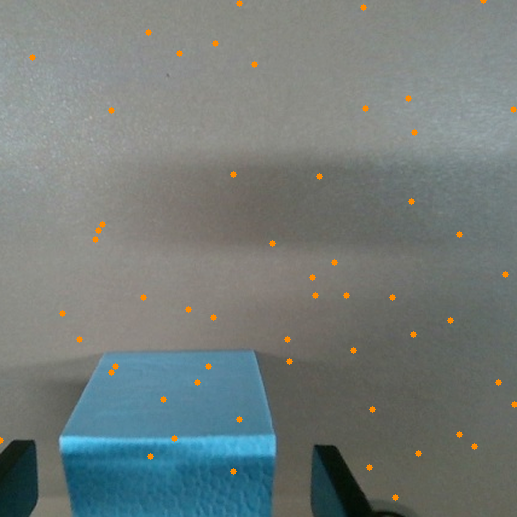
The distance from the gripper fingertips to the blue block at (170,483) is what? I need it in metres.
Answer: 0.041
